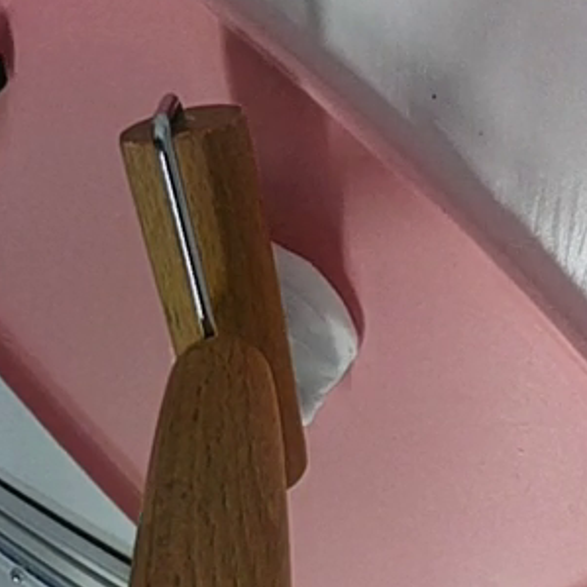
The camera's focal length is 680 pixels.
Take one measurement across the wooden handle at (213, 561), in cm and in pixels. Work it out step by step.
Real size ≈ 2.4 cm
Endpoints: (134, 561), (289, 561)
Size in pixels = 289 − 134 = 155 px
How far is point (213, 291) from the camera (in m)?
0.15
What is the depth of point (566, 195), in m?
0.15
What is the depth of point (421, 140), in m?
0.16
